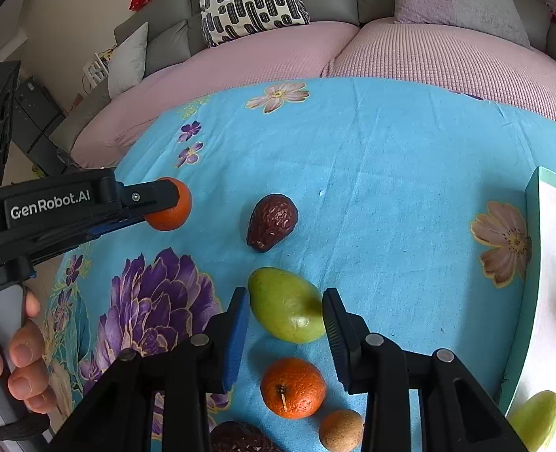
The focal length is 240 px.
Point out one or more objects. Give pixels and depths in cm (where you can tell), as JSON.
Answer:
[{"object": "teal-rimmed white tray", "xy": [532, 277]}, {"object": "green mango", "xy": [284, 304], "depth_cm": 11.1}, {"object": "dark brown avocado", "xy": [271, 221], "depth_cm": 16.8}, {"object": "green fruit", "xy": [538, 419]}, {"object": "small tan fruit", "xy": [341, 430], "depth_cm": 8.4}]

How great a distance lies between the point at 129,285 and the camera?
0.203m

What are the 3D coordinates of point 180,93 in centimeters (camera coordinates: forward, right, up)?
(51.0, -24.6, 33.3)

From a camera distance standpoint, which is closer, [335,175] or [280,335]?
[280,335]

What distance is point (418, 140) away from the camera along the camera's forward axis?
186 mm

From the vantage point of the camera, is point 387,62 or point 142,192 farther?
point 387,62

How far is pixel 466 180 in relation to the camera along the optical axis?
5.93 inches

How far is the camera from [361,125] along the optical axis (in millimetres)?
216

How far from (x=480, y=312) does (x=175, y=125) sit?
1.454 feet

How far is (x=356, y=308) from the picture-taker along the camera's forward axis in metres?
0.135

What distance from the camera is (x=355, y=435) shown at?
0.082 meters

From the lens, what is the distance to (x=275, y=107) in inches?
10.93

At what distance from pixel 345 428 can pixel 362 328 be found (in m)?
0.063

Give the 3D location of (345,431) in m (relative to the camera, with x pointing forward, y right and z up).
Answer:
(0.083, 0.032, -0.100)

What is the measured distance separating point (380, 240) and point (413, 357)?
100mm

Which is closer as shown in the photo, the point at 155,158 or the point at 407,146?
the point at 407,146

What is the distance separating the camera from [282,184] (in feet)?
0.681

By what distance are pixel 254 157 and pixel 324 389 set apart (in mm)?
211
